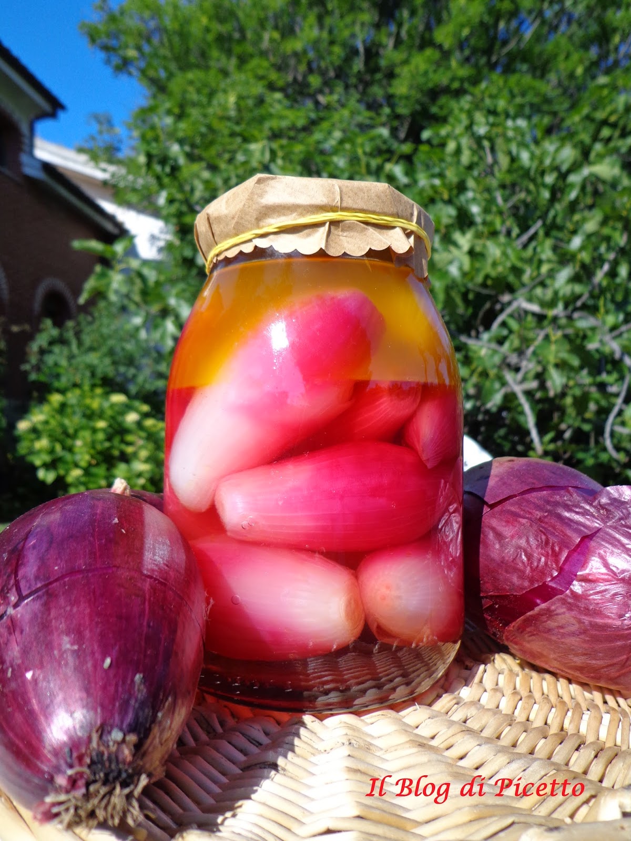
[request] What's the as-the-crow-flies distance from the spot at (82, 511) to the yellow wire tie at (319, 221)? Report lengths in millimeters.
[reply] around 100 millimeters
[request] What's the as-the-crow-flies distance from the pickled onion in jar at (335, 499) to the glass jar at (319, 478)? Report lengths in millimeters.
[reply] around 7 millimeters
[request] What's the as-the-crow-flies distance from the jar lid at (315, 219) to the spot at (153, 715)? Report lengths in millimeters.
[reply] around 134 millimeters
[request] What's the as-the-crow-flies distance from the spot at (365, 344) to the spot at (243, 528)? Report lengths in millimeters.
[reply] around 59 millimeters
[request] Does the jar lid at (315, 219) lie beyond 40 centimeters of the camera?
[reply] nope
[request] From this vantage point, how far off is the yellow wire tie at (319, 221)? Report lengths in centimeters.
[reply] around 23.8 centimeters
